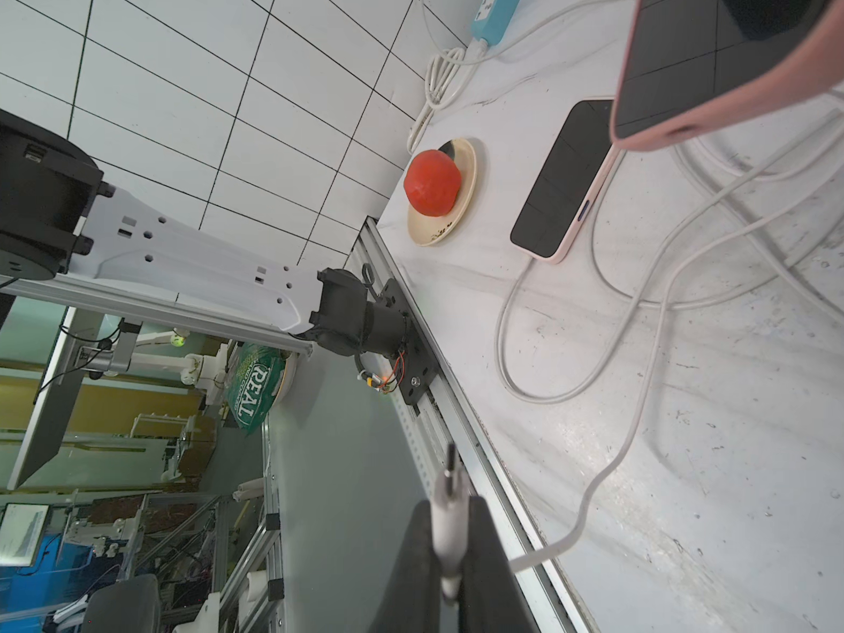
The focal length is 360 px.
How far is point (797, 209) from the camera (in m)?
0.221
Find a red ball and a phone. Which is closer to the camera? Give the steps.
Red ball: at (433, 174), depth ≈ 47.3 cm
Phone: at (579, 163), depth ≈ 35.0 cm
Comparison: 35.0 < 47.3
Closer: phone
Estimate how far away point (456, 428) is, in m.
0.400
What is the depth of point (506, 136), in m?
0.460
